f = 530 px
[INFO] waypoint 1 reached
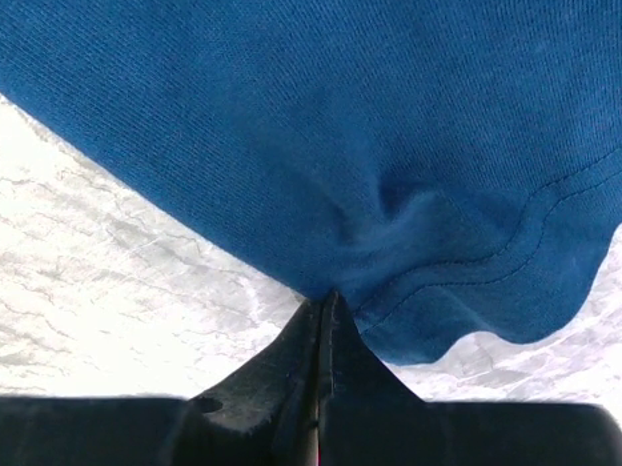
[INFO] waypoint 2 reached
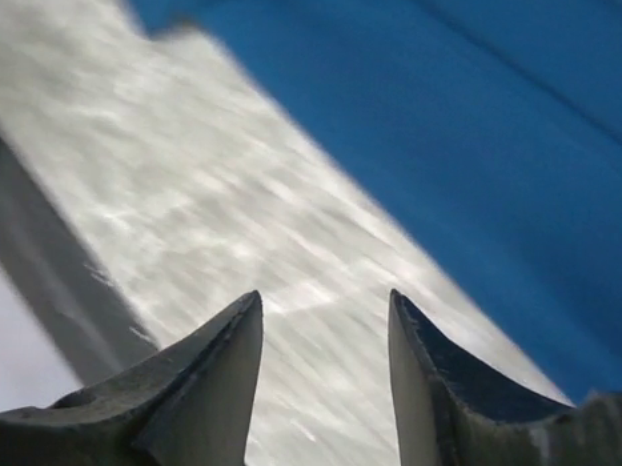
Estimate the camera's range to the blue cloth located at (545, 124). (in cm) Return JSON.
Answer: {"estimate_cm": 19.9}
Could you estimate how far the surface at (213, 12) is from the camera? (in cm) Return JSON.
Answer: {"estimate_cm": 27.4}
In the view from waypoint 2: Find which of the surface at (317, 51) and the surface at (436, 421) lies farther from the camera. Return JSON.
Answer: {"estimate": "surface at (317, 51)"}
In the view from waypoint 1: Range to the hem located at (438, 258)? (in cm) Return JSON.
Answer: {"estimate_cm": 14.1}
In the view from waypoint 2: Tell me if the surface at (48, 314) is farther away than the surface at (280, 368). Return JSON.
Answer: {"estimate": true}
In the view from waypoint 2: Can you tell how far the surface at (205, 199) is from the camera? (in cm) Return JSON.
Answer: {"estimate_cm": 32.2}
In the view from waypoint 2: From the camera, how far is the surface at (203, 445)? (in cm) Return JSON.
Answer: {"estimate_cm": 9.1}
